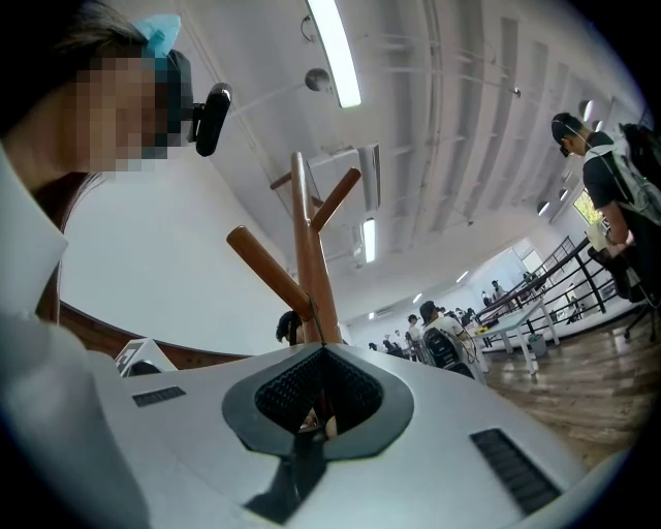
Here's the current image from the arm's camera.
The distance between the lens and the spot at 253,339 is 121 centimetres.
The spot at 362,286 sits 399 centimetres from the camera.
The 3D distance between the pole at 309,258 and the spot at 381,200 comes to 285 centimetres.
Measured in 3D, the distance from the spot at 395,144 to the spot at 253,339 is 292 centimetres.
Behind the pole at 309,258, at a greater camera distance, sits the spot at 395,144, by 166 centimetres.
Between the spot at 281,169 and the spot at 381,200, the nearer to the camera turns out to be the spot at 281,169.
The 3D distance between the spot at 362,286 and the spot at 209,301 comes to 353 centimetres.
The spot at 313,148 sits 164 centimetres from the camera.
